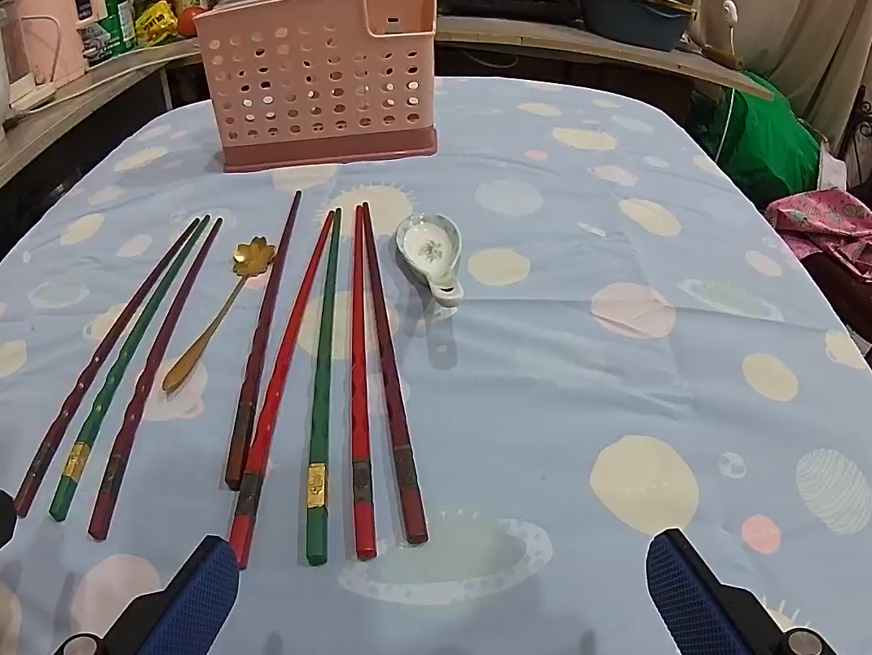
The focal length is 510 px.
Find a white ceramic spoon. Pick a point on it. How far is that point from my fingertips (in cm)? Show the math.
Where the fingertips would meet: pixel (449, 539), depth: about 12.9 cm
White ceramic spoon: pixel (433, 252), depth: about 28.4 cm
Ahead = object depth - fingertip depth = 28.4 - 12.9 = 15.5 cm
Right of the fingertips: about -0.8 cm
Down from the fingertips: about -12.1 cm
Straight-line distance = sqrt(ahead^2 + right^2 + down^2) = sqrt(15.5^2 + (-0.8)^2 + (-12.1)^2) = 19.7 cm
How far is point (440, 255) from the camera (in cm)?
28.2
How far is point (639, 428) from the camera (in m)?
0.209
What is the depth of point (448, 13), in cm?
79.0
